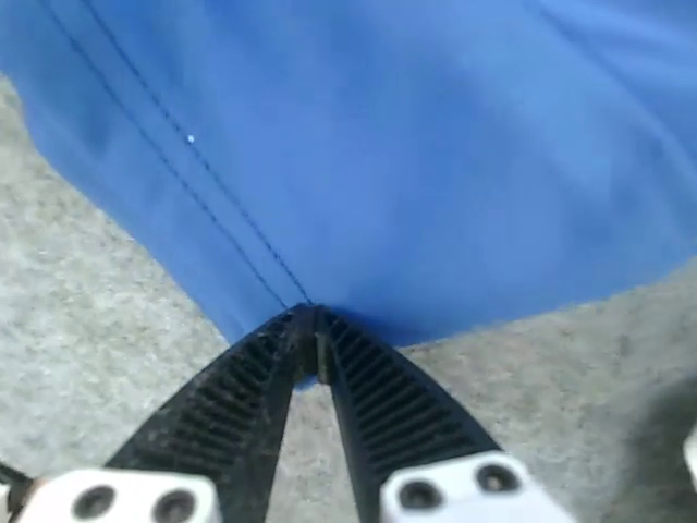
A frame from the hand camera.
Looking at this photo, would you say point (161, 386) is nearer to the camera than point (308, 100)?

no

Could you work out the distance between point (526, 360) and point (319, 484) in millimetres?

approximately 72 mm

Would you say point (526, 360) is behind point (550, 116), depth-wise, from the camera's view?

yes

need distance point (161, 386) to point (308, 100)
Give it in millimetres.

approximately 85 mm

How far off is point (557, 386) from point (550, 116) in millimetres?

approximately 68 mm

